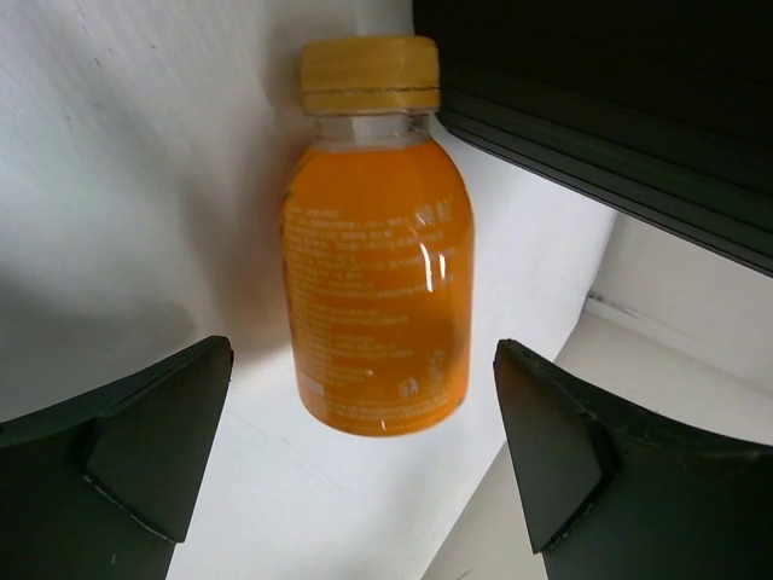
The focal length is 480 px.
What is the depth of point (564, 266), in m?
0.616
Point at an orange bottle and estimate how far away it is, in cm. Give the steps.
Position in the image: (377, 214)
Edge pixels: (377, 36), (377, 435)
Span in pixels = 435 - 36 = 399 px
Physical span ≈ 11.7 cm
Depth = focal length · physical span / span in pixels = 480 · 11.7 / 399 = 14.1 cm
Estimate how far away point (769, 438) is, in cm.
87.1
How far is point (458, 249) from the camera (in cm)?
14.2
